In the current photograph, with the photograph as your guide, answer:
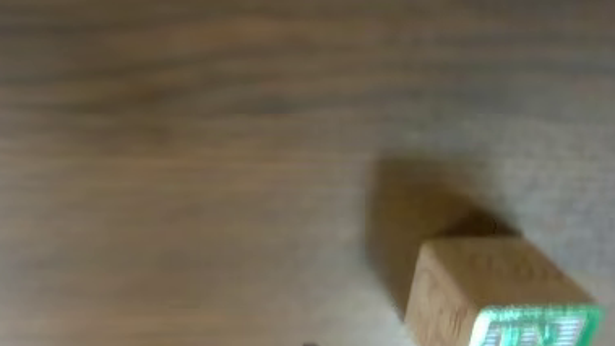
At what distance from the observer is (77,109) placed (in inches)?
4.40

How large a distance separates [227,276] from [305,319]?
0.088 feet

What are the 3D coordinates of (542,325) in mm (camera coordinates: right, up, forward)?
(53, -35, 123)

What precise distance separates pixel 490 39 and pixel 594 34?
0.025 m

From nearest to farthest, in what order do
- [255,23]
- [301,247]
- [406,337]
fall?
[255,23] → [301,247] → [406,337]

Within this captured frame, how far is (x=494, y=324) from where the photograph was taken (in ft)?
0.396

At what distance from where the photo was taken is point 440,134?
0.431 ft

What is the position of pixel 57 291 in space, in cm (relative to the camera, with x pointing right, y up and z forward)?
(-6.5, -3.1, 12.9)

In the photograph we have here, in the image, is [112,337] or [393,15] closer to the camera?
[393,15]

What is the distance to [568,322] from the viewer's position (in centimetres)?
12.4

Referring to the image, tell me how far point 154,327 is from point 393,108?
0.085 meters

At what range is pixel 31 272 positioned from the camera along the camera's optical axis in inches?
4.95

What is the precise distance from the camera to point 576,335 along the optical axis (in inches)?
4.95

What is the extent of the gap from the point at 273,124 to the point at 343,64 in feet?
0.067

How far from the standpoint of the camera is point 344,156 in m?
0.129

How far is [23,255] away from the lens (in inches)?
4.86

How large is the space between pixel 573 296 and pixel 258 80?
88 mm

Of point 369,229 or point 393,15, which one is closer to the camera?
point 393,15

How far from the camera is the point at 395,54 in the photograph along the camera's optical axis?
121 mm

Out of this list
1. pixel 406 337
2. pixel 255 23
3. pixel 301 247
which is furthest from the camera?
pixel 406 337

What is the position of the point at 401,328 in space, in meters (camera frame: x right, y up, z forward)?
(0.027, -0.046, 0.156)

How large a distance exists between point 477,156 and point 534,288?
34 millimetres

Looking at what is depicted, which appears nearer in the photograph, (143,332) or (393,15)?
(393,15)
